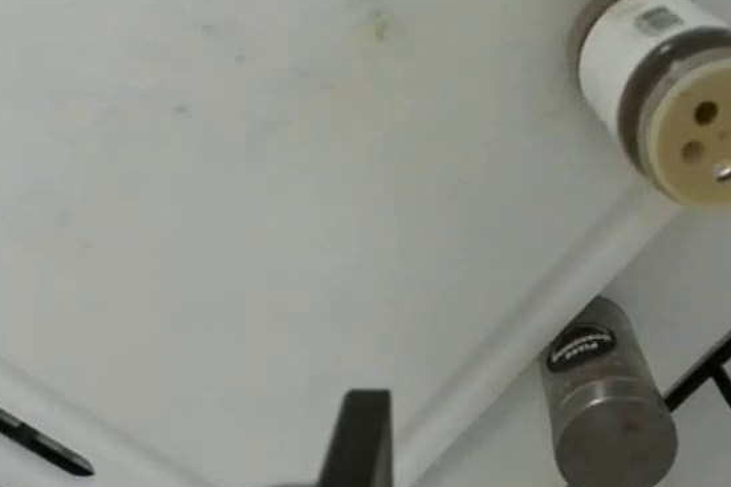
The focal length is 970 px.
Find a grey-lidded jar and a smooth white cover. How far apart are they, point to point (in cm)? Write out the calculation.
Grey-lidded jar: at (604, 389), depth ≈ 35.2 cm
Smooth white cover: at (138, 215), depth ≈ 35.7 cm
Difference across the image ≈ 18.1 cm
Depth difference = 35.7 - 35.2 = 0.5 cm
Straight-line distance = √(difference across the image² + depth difference²) = √(18.1² + 0.5²) = 18.1 cm
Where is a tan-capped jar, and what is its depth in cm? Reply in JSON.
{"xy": [691, 96], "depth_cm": 23.8}
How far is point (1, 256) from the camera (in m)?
0.36
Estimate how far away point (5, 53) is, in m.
0.33
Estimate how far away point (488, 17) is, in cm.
33.0
